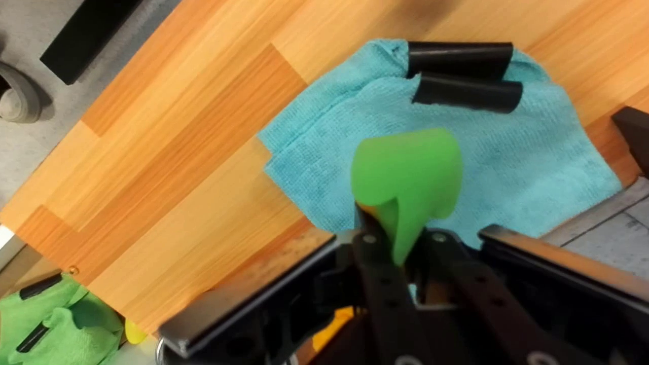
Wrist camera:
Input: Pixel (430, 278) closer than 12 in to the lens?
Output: yes
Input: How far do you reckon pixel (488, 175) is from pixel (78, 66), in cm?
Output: I'd say 86.1 cm.
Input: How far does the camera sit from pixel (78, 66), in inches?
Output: 30.6 in or so.
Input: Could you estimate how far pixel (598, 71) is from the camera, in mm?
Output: Estimated at 209 mm.
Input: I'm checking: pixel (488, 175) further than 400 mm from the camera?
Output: no
